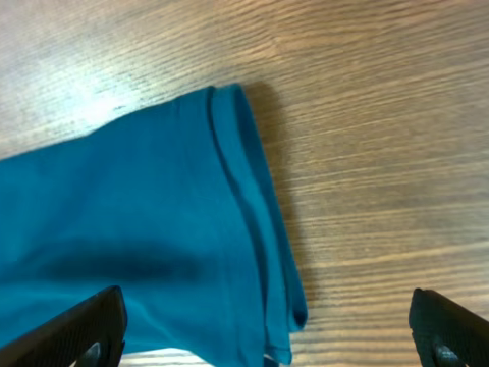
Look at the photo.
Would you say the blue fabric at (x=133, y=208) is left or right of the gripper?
I'm going with left.
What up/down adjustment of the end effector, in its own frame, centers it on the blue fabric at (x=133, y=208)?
It's 3.3 cm down in the gripper's frame.
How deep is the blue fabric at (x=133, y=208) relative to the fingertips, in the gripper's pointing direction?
Roughly 11.6 cm ahead of the tips.
